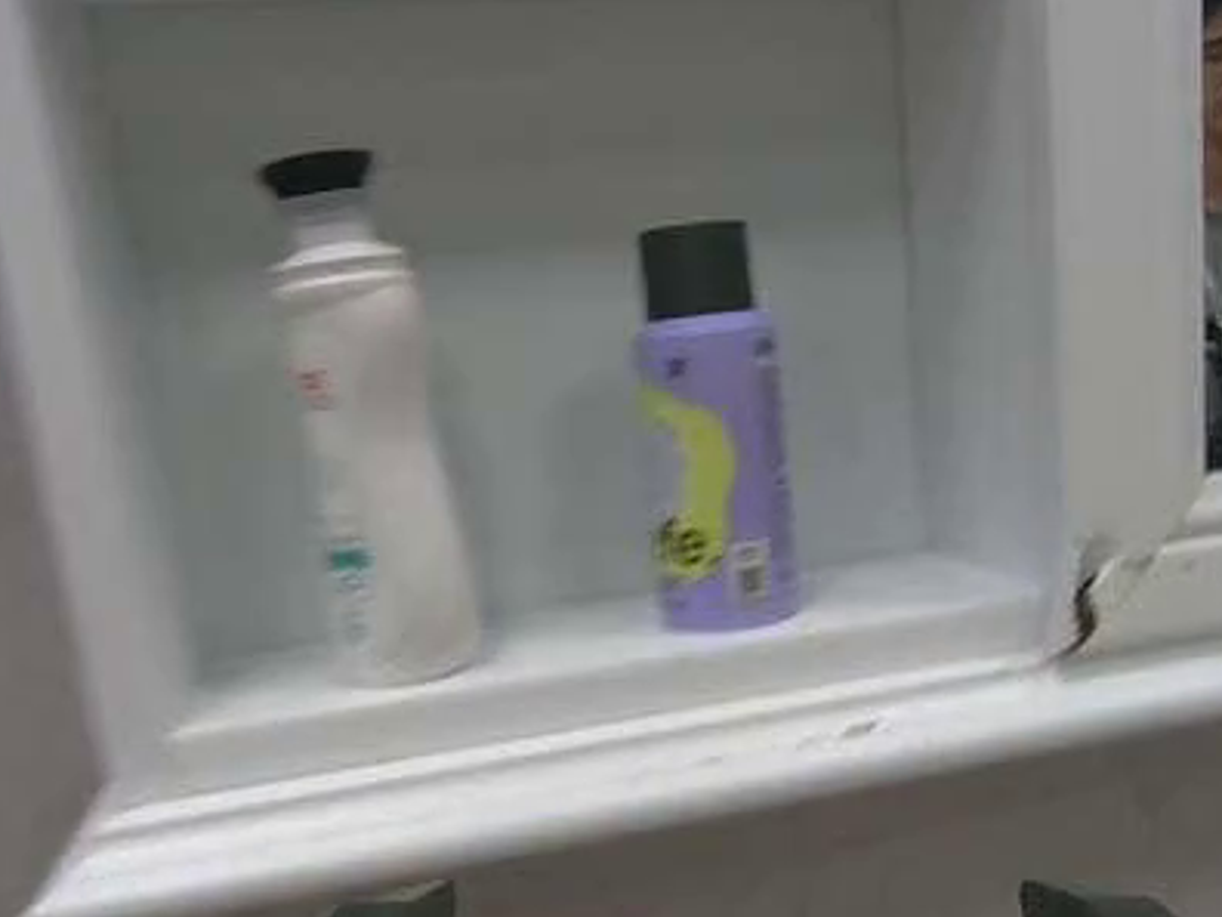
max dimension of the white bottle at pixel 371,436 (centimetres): 16
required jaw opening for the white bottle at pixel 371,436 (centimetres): 4
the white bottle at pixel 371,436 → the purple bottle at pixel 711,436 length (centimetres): 10
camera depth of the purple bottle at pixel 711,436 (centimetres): 38
